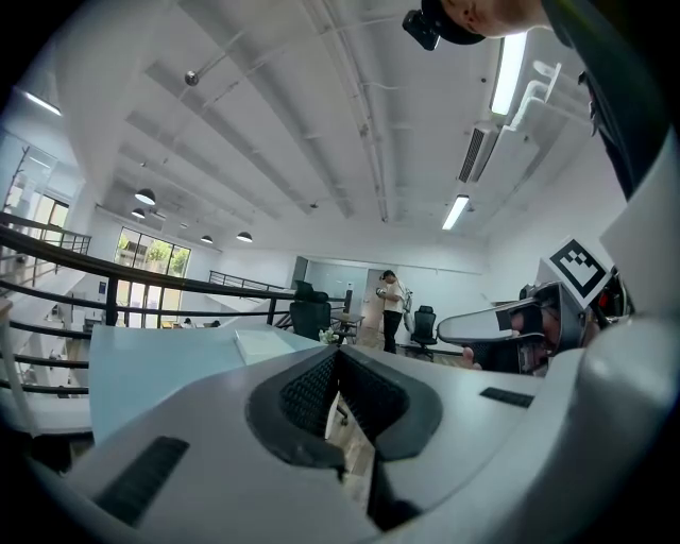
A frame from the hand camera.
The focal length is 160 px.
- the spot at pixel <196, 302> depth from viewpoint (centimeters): 590.0
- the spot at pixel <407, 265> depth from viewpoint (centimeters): 412.8
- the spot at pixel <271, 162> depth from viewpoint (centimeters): 333.6
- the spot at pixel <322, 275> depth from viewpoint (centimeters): 668.3
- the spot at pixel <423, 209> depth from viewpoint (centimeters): 375.7
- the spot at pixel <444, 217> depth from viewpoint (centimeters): 372.7
